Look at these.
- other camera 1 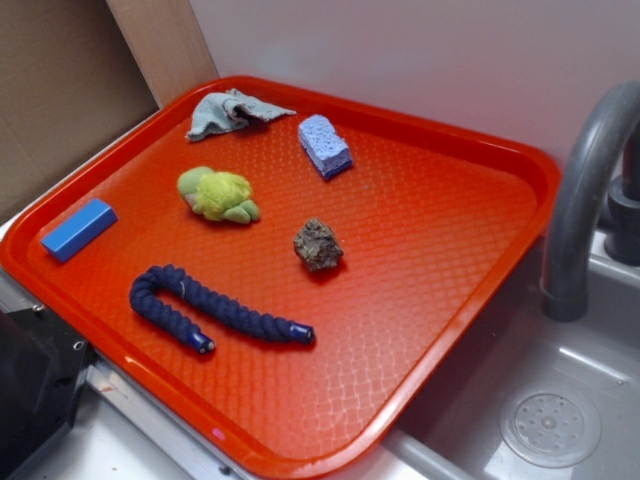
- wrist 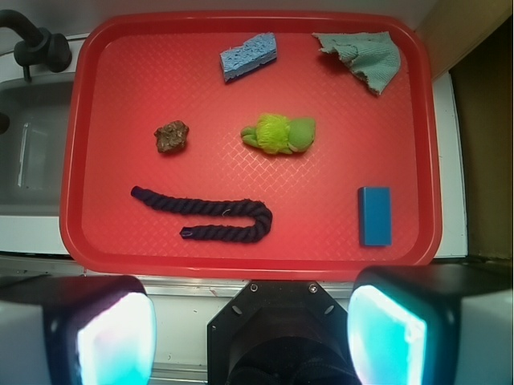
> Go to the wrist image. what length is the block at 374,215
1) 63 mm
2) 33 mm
1
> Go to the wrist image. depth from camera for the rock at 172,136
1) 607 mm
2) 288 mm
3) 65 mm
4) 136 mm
2
